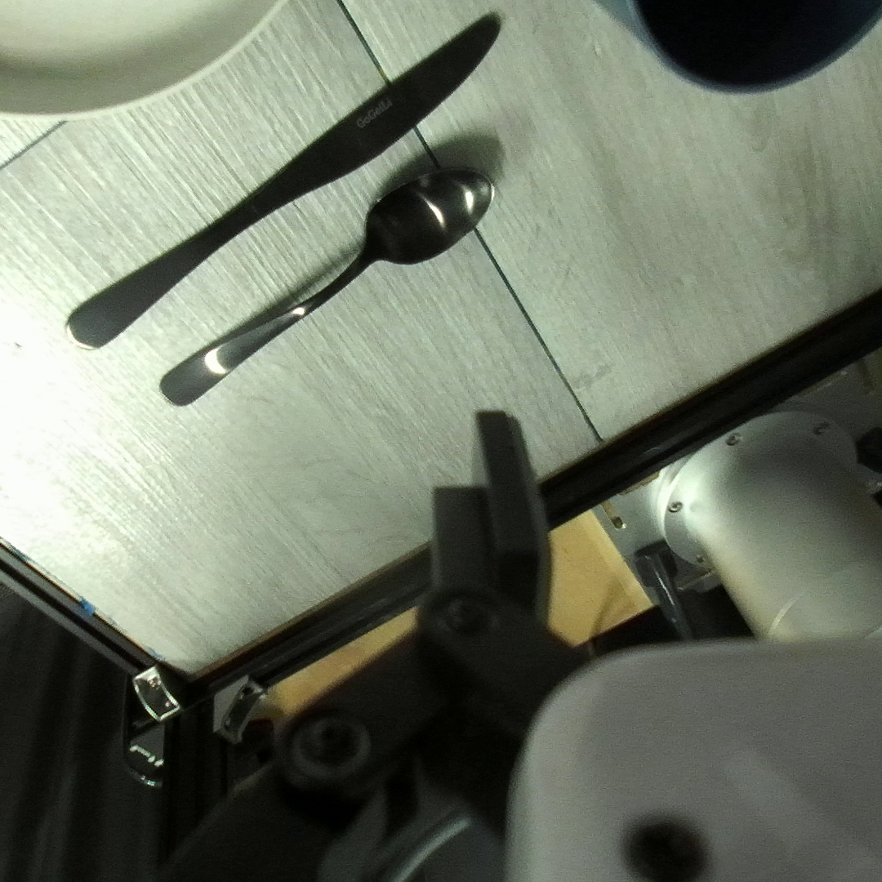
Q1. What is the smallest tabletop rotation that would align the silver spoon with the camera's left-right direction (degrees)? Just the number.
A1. 31

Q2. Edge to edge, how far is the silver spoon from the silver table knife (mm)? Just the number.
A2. 16

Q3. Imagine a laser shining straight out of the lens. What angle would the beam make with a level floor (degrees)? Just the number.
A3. 52

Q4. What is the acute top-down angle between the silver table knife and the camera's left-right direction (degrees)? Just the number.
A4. 31

